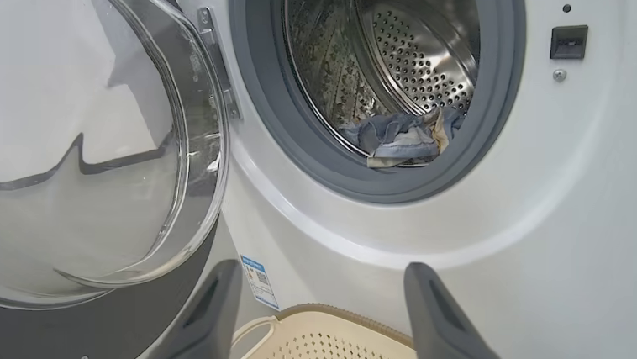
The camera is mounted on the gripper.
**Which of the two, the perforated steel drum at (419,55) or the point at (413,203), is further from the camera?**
the perforated steel drum at (419,55)

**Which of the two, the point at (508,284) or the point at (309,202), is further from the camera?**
the point at (309,202)

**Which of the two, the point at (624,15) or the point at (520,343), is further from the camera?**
the point at (520,343)

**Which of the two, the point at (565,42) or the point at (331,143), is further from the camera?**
the point at (331,143)

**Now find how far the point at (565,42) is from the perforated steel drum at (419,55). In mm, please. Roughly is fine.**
398 millimeters

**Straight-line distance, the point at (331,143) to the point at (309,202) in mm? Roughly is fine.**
82 millimeters

